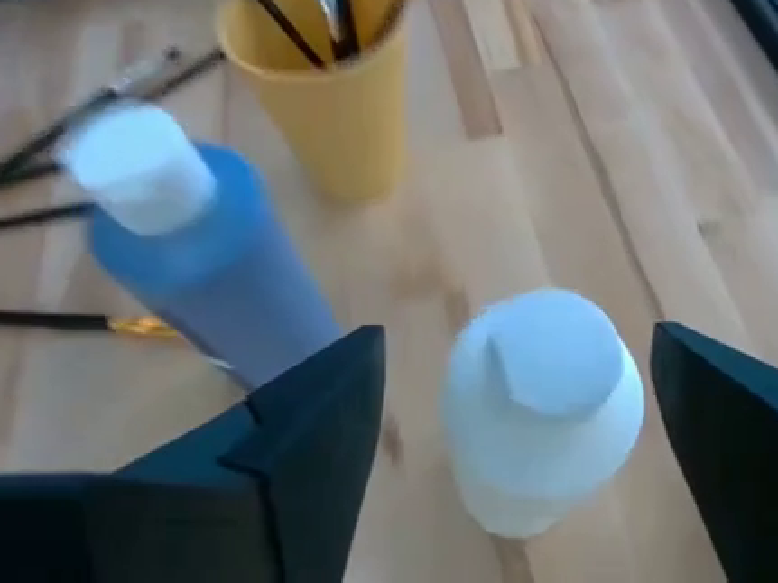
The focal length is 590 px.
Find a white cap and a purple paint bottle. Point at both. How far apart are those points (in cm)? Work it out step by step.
White cap: pixel (132, 159), depth ≈ 14.1 cm
Purple paint bottle: pixel (194, 248), depth ≈ 15.8 cm
Difference across the image ≈ 2.2 cm
Depth difference = 15.8 - 14.1 = 1.7 cm
Distance = √(difference across the image² + depth difference²) = √(2.2² + 1.7²) = 2.8 cm
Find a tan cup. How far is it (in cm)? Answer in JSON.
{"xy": [333, 105], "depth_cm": 25.3}
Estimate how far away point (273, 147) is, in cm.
35.0
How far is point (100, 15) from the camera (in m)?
0.411
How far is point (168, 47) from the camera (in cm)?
39.3
